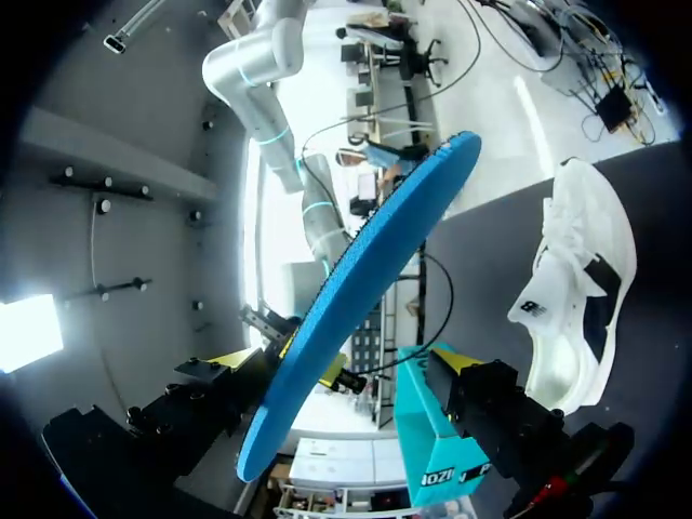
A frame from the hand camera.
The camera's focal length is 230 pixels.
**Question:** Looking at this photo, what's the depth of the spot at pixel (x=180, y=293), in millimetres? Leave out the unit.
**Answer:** 2412

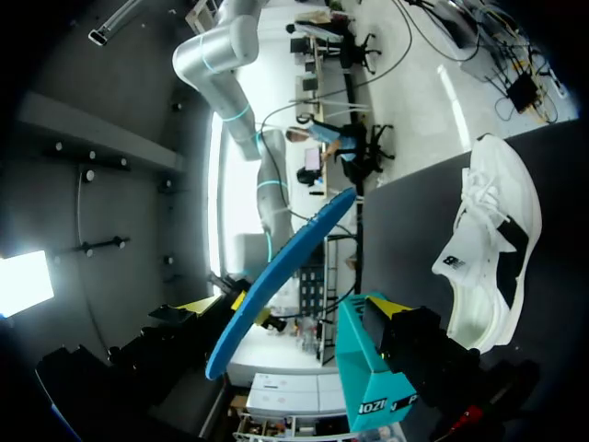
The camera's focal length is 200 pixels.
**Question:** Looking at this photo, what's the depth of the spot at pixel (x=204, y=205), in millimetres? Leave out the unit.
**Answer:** 2799

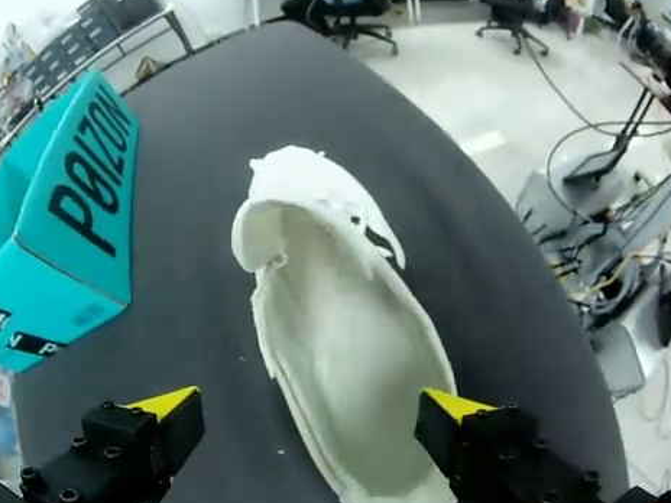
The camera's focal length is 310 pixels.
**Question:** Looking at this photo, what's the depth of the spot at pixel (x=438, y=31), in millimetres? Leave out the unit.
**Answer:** 2052

